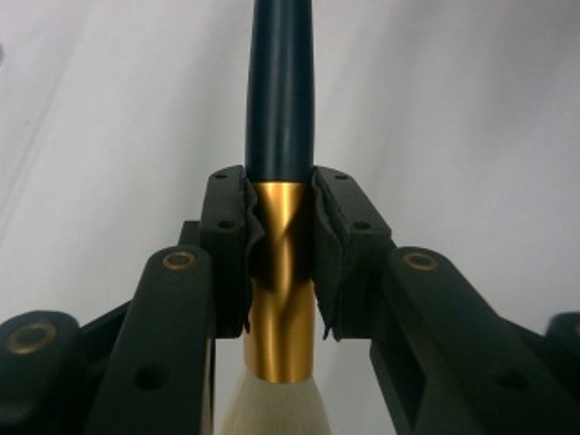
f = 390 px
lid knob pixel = can't see any lid knob
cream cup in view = no
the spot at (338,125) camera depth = 19.3 cm
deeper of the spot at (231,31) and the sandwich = not visible
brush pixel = (283,109)
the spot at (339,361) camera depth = 18.4 cm
